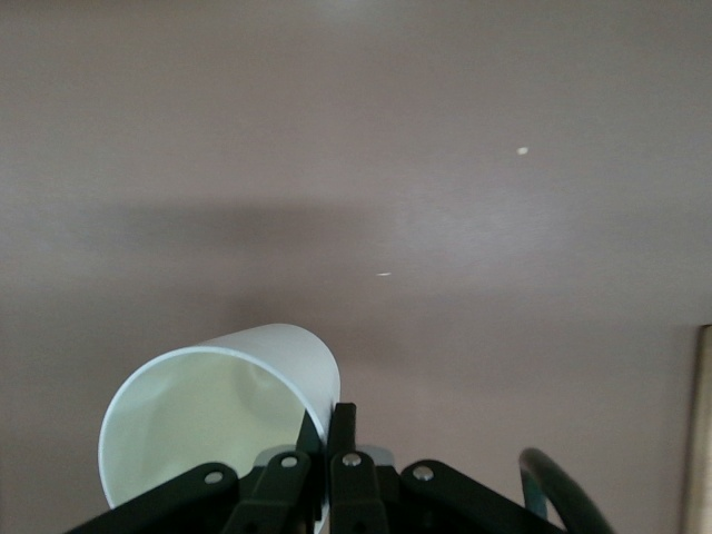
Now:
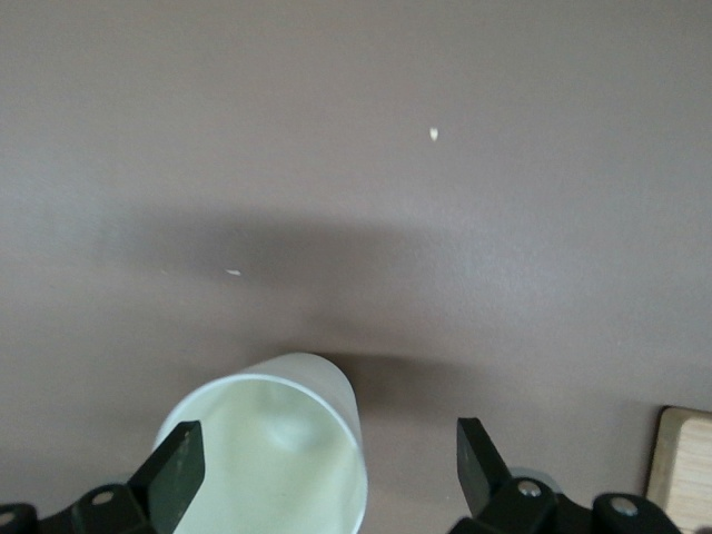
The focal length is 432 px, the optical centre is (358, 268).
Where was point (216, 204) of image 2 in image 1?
[365, 225]
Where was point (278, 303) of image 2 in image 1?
[423, 293]
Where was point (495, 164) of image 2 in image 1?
[571, 168]
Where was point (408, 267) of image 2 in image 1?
[516, 253]
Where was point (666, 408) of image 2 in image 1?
[707, 327]
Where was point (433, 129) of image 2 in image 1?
[522, 148]
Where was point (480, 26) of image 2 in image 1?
[549, 65]
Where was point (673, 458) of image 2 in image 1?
out of view
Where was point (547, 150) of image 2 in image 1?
[607, 154]
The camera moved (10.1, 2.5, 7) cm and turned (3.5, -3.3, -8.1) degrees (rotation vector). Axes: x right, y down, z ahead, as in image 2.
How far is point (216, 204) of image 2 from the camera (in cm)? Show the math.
Same point in image 1: (365, 225)
Lens distortion: small
Corrected for the turn = (365, 225) rotated by (-3.5, 3.3, 8.1) degrees = (394, 255)
Parallax in x = 394 - 216 = 178 px
Pixels from centre = 394 - 358 = 36 px
Depth = (focal length * move right - pixels from centre * move ahead) / parallax = (432 * 10.1 - 36 * 7) / 178 = (4363.2 - 252) / 178 = 4111.2 / 178 = 23.1 cm
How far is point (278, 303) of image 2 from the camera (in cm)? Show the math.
Same point in image 1: (423, 293)
Lens distortion: small
Corrected for the turn = (423, 293) rotated by (-3.5, 3.3, 8.1) degrees = (443, 331)
Parallax in x = 443 - 278 = 165 px
Pixels from centre = 443 - 358 = 85 px
Depth = (focal length * move right - pixels from centre * move ahead) / parallax = (432 * 10.1 - 85 * 7) / 165 = (4363.2 - 595) / 165 = 3768.2 / 165 = 22.8 cm
